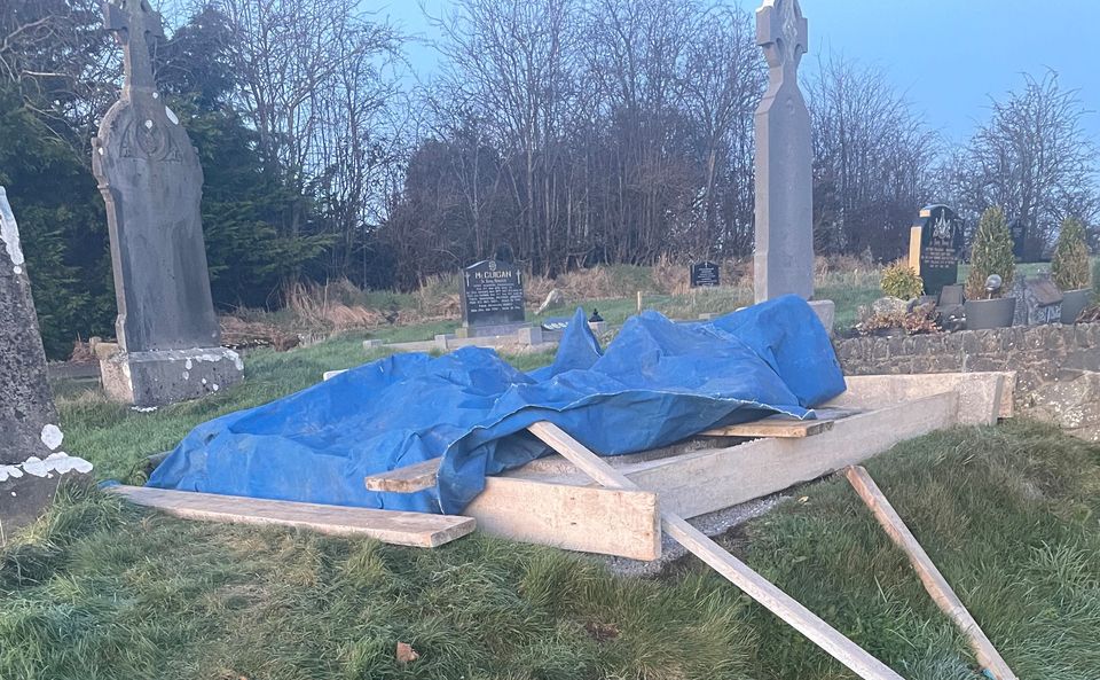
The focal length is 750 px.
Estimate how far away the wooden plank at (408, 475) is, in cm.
327.0
